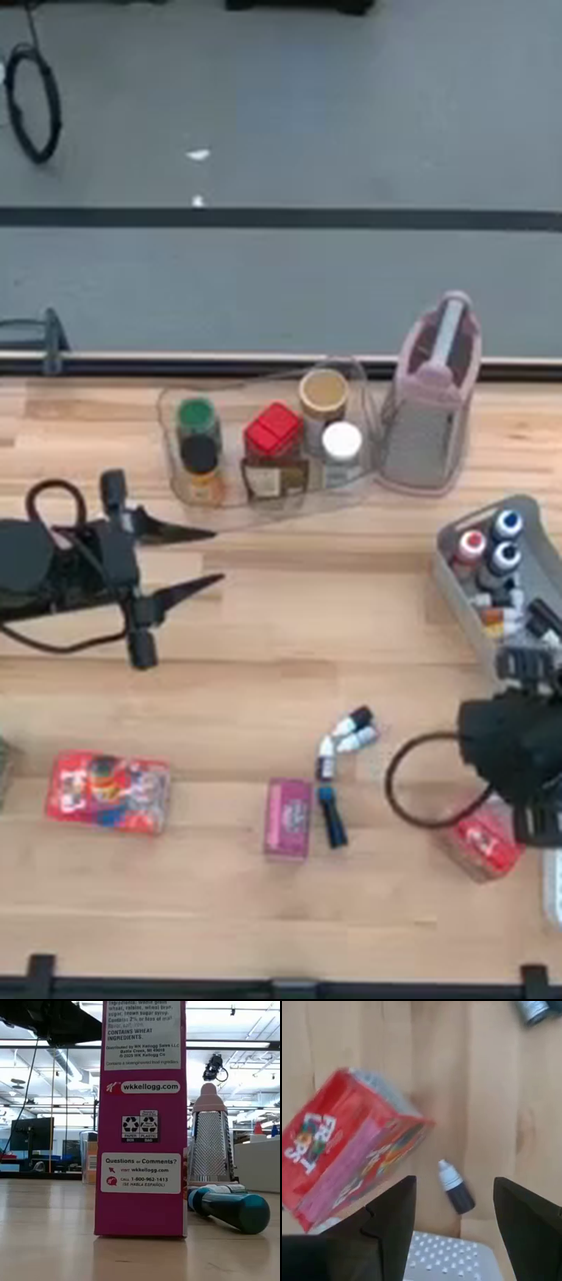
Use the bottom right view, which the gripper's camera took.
The approach-axis offset between the TCP and the red box seen at 338,1149 is 1.0 cm.
The approach-axis offset between the TCP and the small dark bottle seen at 455,1187 is 9.0 cm.
Relative to where the jaws point in the wrist view, the small dark bottle seen at 455,1187 is 5.5 cm down.
